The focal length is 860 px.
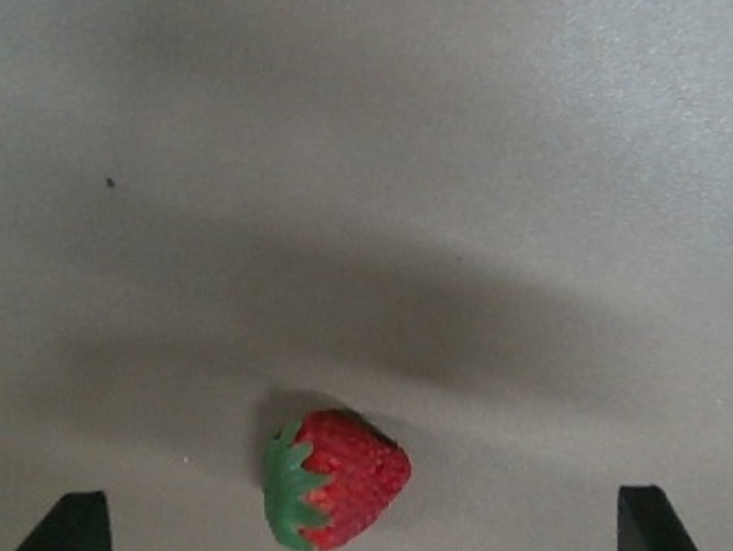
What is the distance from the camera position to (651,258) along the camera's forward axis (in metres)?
0.206

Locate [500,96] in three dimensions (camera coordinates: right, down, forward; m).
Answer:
(0.032, -0.042, 0.199)

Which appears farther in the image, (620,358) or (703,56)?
(620,358)

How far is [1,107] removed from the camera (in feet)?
0.693

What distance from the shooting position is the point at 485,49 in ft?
0.645

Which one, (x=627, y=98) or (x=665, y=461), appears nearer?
(x=627, y=98)

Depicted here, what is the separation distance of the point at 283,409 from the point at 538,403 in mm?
65

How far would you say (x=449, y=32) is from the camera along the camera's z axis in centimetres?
19.6

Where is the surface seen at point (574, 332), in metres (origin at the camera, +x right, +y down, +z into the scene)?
(0.052, 0.014, 0.213)

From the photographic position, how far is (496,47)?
0.196 metres

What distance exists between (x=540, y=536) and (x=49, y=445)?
0.428 feet

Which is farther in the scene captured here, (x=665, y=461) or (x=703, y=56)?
(x=665, y=461)

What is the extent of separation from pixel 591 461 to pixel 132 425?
11.9cm

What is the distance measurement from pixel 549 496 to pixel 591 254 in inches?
2.56

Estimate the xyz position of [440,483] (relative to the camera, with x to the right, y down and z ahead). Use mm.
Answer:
(20, 53, 227)

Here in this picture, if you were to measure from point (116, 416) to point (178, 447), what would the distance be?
0.059ft

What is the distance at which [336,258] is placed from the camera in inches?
8.42

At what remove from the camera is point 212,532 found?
23.7 cm

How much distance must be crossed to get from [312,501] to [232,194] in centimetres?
7.4

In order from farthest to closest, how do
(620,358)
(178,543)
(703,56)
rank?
(178,543) > (620,358) > (703,56)

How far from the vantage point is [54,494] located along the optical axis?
0.782 feet

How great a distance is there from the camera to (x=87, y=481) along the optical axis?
0.775ft

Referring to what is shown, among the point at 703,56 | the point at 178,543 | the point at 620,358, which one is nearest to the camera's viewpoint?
the point at 703,56
